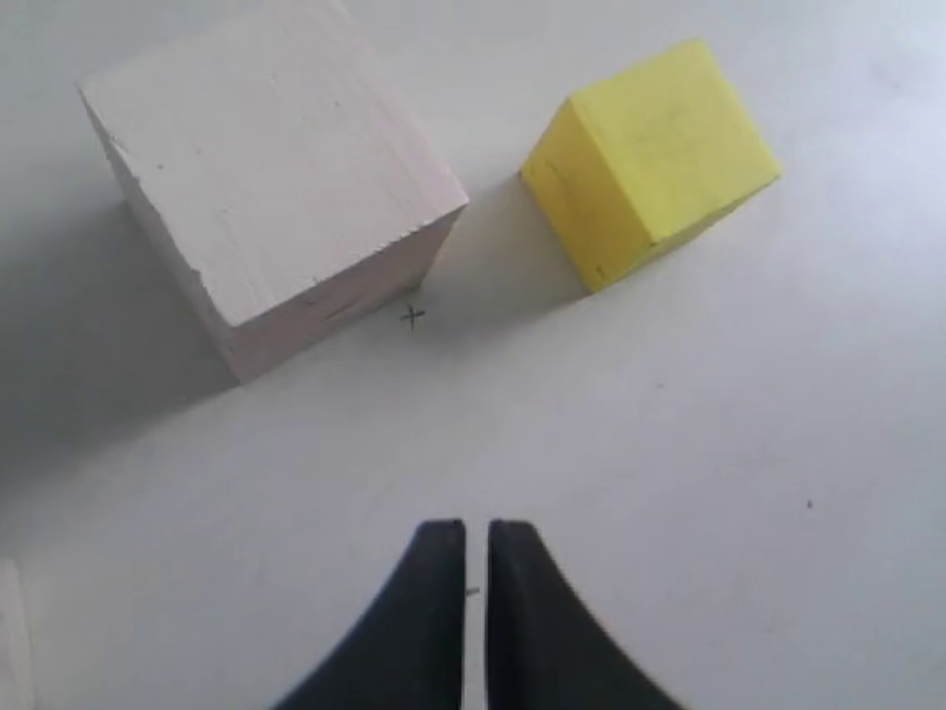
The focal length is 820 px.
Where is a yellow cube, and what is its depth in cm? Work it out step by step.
Location: (652, 154)
Edges: (549, 216), (739, 103)
Span in pixels = √((739 − 549)² + (216 − 103)²) = 221 px
Actual span ≈ 8.0 cm
Distance = focal length × actual span ÷ span in pixels = 820 × 8.0 ÷ 221 = 29.7 cm
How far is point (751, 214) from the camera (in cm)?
36.2
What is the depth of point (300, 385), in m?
0.30
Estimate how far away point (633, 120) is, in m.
0.28
